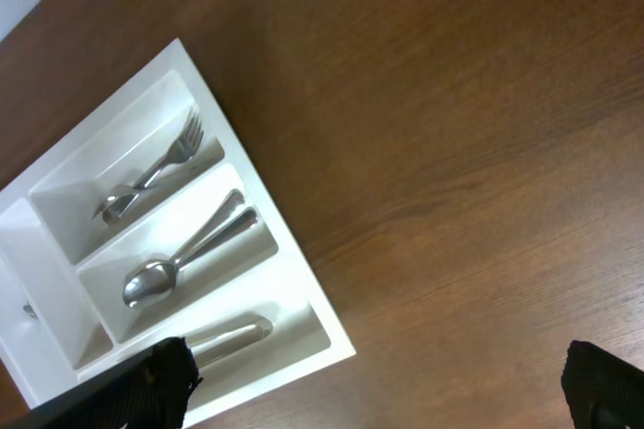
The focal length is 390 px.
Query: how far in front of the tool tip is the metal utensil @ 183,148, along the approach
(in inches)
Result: roughly 13.3 inches
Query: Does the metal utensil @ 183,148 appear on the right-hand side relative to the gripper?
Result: no
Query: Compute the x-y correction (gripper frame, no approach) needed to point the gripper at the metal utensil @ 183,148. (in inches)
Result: left: 8.2 inches / down: 1.5 inches
